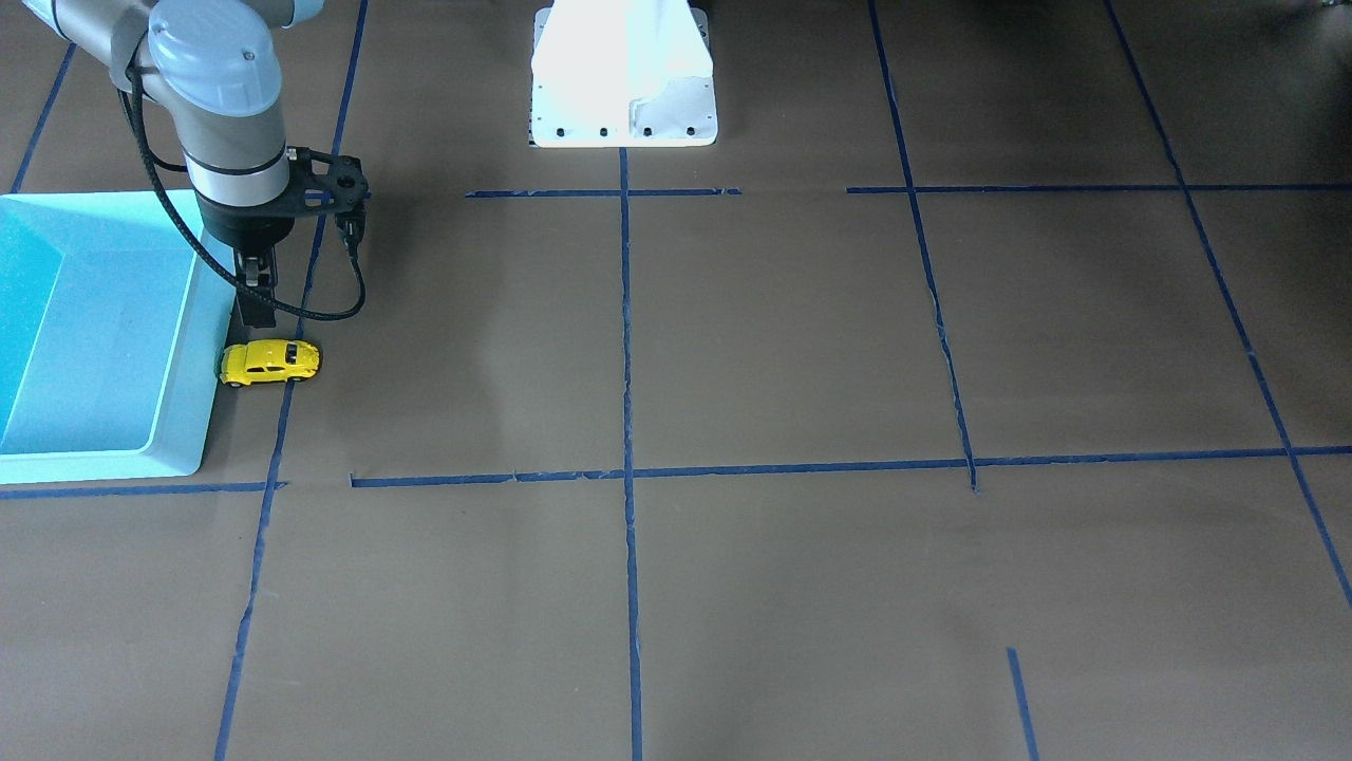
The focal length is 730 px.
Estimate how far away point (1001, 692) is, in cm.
75.1
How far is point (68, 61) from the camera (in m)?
1.025
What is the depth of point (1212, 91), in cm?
112.5
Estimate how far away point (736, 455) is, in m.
0.847
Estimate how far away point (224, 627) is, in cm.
74.9
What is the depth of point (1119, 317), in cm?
95.4
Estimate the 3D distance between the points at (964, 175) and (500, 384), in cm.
70.3
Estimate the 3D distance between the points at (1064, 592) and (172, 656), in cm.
93.4
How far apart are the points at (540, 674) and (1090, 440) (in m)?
0.690
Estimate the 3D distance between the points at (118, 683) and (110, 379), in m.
0.342
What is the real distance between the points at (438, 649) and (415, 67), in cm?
81.6
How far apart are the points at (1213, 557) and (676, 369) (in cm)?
64.4
